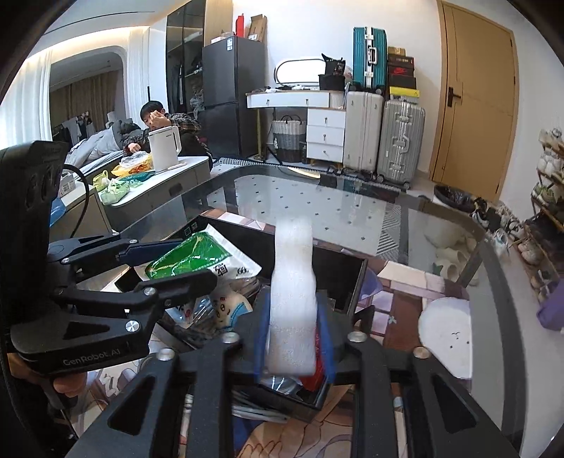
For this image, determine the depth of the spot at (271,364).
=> 0.10 m
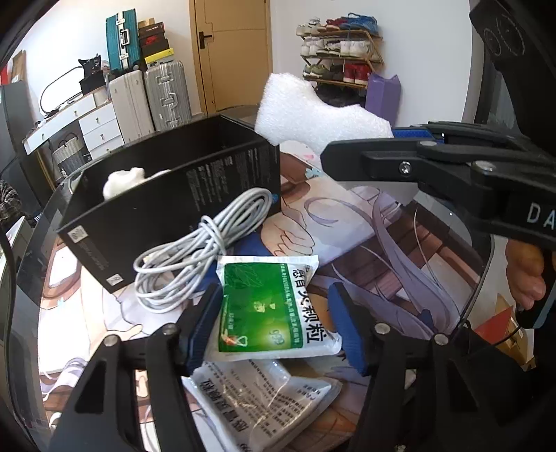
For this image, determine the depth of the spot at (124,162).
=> 0.18 m
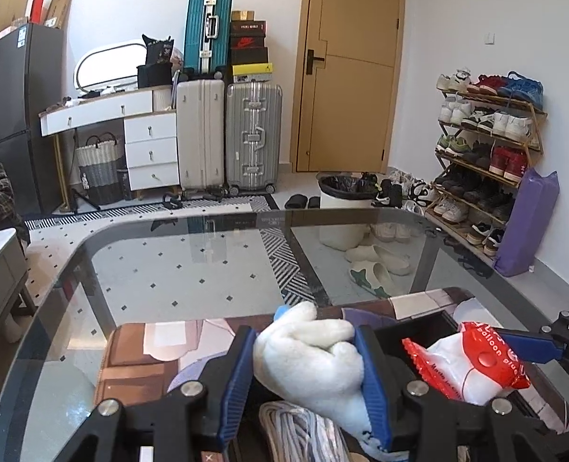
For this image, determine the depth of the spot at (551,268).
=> 1.06 m
